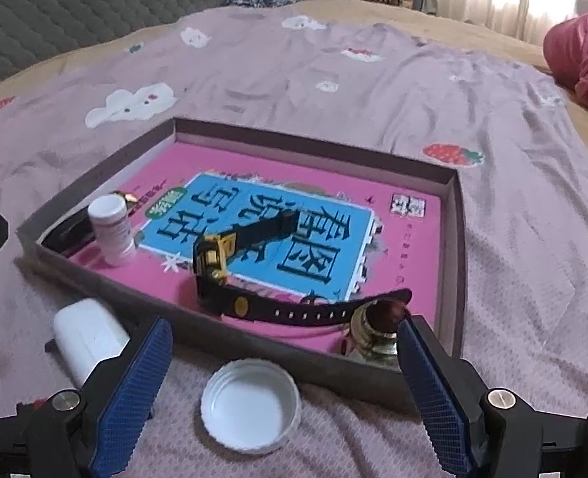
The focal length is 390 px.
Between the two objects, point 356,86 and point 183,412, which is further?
point 356,86

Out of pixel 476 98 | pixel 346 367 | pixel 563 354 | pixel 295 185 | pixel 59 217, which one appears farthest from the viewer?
pixel 476 98

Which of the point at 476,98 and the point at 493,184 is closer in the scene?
the point at 493,184

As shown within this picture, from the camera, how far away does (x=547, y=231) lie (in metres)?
0.319

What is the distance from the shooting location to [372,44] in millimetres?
780

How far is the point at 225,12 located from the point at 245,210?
2.779 feet

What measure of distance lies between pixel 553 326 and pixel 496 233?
10.1cm

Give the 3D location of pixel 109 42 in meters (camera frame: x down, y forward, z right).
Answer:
(-0.498, 0.825, -0.474)

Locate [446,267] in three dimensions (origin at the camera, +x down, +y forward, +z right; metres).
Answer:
(0.021, 0.263, 0.109)

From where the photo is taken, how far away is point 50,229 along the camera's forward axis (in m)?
0.265

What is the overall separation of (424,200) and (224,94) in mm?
341

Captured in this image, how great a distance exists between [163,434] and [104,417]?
132 millimetres

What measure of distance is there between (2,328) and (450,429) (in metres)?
0.271

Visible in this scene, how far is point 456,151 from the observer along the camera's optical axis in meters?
0.435

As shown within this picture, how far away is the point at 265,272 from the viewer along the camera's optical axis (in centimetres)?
26.2

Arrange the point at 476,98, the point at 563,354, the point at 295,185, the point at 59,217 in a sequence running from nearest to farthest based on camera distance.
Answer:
the point at 563,354 → the point at 59,217 → the point at 295,185 → the point at 476,98

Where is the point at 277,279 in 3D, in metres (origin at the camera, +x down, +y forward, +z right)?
(0.027, 0.258, -0.011)

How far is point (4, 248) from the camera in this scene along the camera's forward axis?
25.7 centimetres

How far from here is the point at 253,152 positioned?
15.23 inches

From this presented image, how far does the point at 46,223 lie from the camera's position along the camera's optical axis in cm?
26.2

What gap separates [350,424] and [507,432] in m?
0.131

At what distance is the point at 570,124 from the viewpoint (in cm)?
50.9

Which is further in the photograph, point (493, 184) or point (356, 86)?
point (356, 86)
